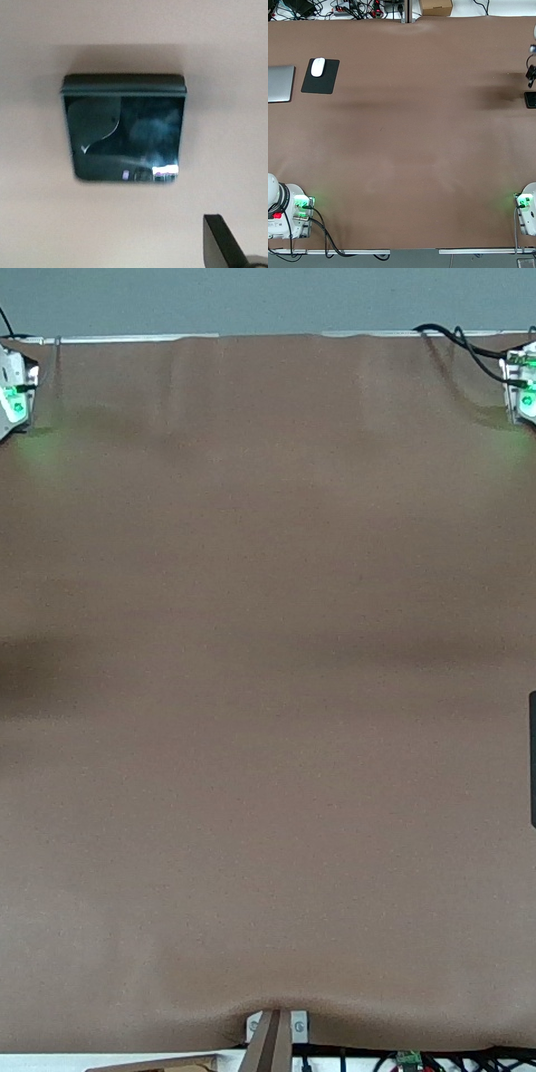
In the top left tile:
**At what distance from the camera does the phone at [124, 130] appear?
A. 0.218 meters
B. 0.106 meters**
A.

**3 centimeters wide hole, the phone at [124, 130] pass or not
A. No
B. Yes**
A.

